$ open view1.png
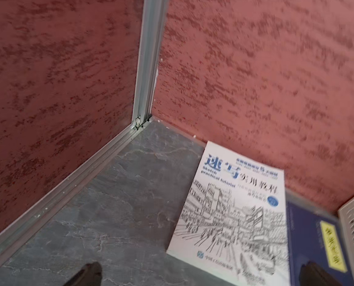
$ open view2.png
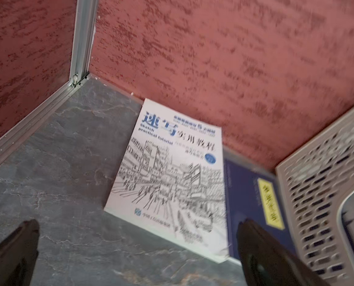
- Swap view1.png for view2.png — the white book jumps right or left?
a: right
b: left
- b
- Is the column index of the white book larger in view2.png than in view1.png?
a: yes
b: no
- b
